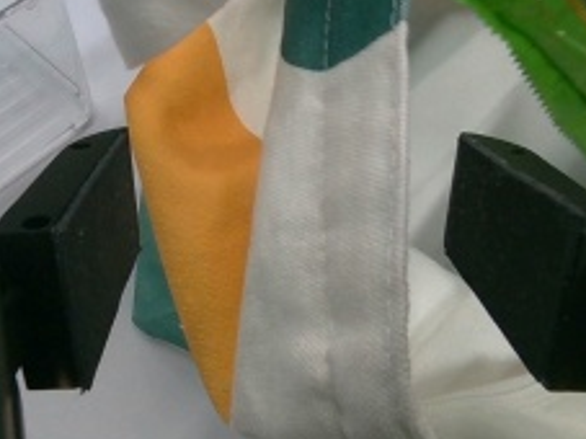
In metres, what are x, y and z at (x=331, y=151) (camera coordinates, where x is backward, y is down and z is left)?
(-0.112, -0.014, -0.008)

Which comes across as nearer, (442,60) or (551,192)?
(551,192)

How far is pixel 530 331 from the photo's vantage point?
85 mm

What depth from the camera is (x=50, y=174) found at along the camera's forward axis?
8.8 centimetres

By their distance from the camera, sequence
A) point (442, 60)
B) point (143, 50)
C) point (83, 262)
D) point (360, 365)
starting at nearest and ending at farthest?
point (83, 262), point (360, 365), point (143, 50), point (442, 60)

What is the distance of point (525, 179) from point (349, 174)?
0.108 feet

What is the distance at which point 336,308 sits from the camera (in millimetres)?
107

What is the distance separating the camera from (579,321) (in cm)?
7.9

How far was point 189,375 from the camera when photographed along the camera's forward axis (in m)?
0.202

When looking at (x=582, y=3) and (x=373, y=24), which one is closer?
(x=373, y=24)

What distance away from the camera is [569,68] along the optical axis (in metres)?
0.153

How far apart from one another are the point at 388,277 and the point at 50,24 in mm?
175

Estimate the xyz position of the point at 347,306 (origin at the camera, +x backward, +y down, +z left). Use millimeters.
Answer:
(-106, 16, -10)

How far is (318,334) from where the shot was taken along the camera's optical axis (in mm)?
108

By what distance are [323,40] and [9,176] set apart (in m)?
0.165

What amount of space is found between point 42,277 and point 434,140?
0.715ft

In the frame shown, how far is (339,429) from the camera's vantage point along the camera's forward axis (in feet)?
0.356

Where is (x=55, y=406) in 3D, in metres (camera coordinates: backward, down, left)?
(-0.192, 0.065, 0.082)

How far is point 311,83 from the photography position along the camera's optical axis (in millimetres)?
120

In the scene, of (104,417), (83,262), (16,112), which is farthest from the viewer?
(16,112)

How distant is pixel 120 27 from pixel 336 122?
6.7 centimetres

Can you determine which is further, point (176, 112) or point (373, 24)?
point (176, 112)

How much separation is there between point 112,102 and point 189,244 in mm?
133
